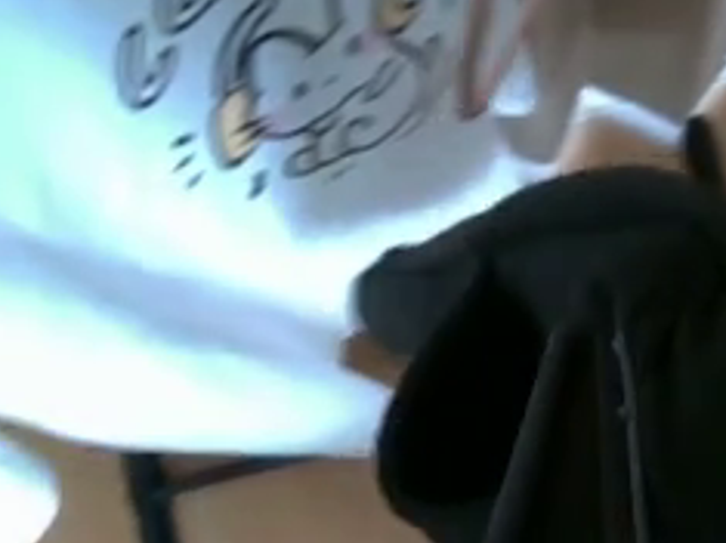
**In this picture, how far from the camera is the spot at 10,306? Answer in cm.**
approx. 37.6 cm

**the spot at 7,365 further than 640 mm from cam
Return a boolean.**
false

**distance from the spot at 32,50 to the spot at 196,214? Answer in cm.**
approx. 16.5 cm

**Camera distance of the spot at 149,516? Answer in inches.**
approx. 47.3 in

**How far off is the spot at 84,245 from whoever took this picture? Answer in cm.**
approx. 44.6 cm

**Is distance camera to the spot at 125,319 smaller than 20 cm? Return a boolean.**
false

